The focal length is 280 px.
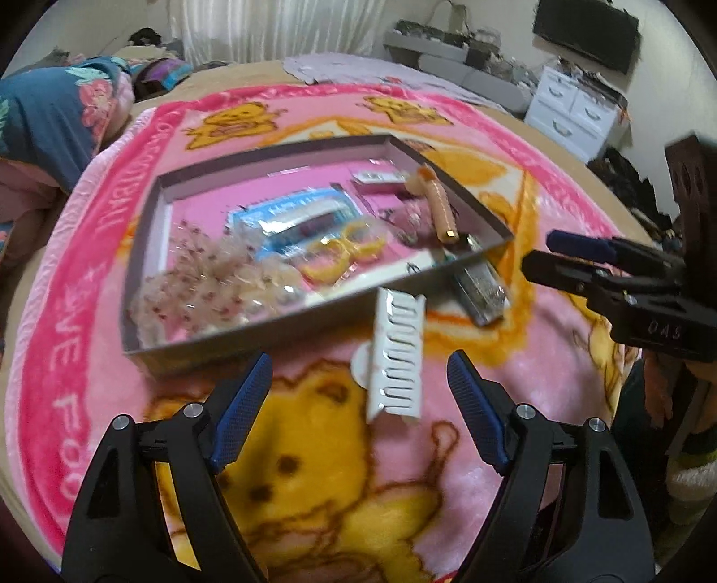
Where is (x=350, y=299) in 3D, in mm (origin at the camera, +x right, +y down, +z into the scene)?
(-4, 8, 157)

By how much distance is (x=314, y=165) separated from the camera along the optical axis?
318mm

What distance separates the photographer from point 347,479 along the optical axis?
0.401ft

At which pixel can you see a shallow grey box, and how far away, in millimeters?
[287, 329], 153 millimeters

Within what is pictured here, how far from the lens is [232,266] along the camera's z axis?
17.2cm

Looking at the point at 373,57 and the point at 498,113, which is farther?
the point at 373,57

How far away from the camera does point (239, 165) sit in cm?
27.7

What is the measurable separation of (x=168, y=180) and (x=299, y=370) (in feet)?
0.853

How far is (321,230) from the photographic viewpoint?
225mm

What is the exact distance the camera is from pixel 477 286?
190 mm

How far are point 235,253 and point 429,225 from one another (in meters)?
0.158

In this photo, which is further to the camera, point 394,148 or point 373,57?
point 373,57

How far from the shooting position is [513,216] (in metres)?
0.309

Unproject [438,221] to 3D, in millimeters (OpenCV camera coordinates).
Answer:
(68, -54, 220)

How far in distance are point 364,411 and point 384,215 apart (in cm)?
17.8

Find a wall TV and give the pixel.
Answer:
(587,27)

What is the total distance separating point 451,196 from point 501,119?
70.1 cm

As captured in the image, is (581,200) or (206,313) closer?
(206,313)

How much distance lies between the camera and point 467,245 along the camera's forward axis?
0.824ft
